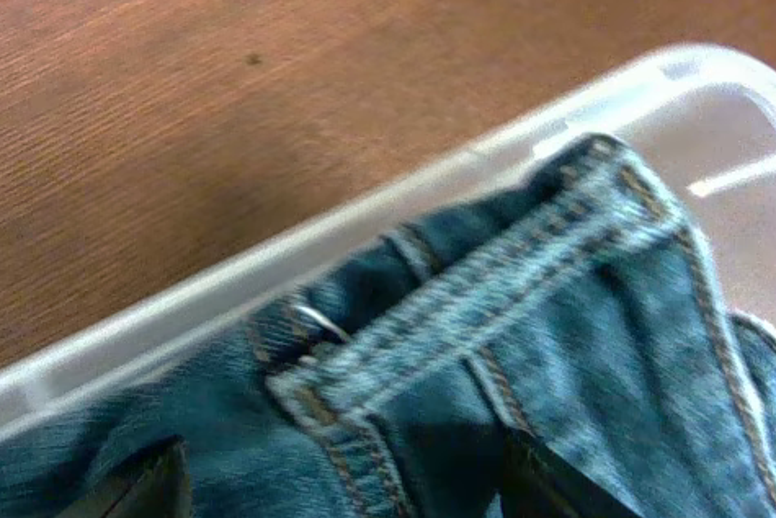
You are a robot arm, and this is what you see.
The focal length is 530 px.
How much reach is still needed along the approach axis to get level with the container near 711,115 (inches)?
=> Around 8.6 in forward.
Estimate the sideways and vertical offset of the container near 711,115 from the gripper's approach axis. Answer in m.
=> It's 0.194 m to the right and 0.024 m up in the gripper's frame.
